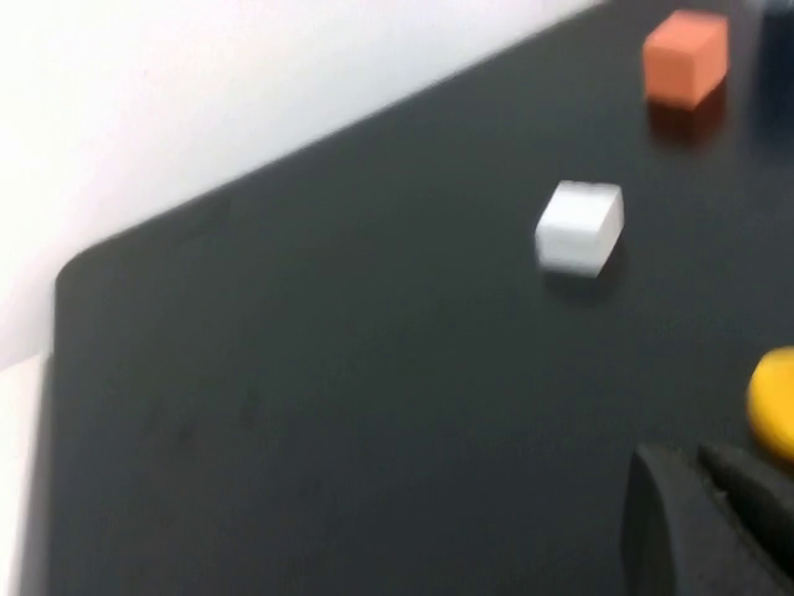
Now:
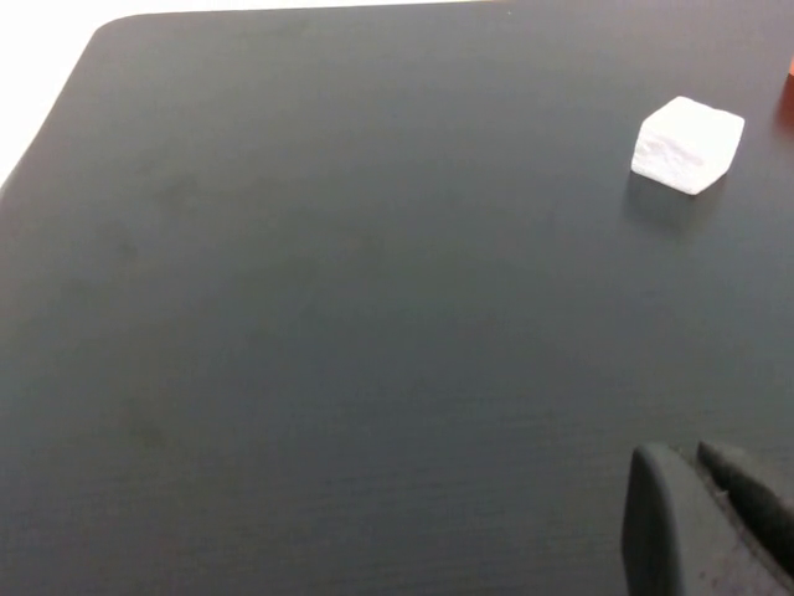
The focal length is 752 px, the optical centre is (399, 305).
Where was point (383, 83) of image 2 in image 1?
[316, 247]
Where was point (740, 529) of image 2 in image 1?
on the gripper
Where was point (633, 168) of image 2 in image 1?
[543, 267]
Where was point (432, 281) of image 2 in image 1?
[420, 445]
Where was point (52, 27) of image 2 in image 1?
[17, 289]
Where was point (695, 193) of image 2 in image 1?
[600, 270]
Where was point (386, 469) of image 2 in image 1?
out of view
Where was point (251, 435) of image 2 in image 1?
out of view
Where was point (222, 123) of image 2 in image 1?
[199, 344]
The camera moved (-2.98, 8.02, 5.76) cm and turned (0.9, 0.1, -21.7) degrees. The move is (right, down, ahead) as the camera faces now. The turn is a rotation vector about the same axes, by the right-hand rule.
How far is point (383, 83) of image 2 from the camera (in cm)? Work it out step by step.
Match in image 1: (316, 247)
Lens distortion: small
With the camera's turn undone = (316, 247) rotated by (-0.9, -0.1, 21.7) degrees = (340, 232)
Disparity in y = 232 − 83 = 149 px
Pixels from centre = 232 − 305 = -73 px
Depth = (focal length × move down − pixels from centre × move ahead) ÷ disparity = (752 × 8.02 − (-73) × 5.76) ÷ 149 = (6031.04 − (-420.48)) ÷ 149 = 6451.52 ÷ 149 = 43.3 cm
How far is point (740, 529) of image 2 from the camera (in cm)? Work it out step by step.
Match in image 1: it moves with the camera, so can't triangulate
Depth by eye ≈ 8.5 cm
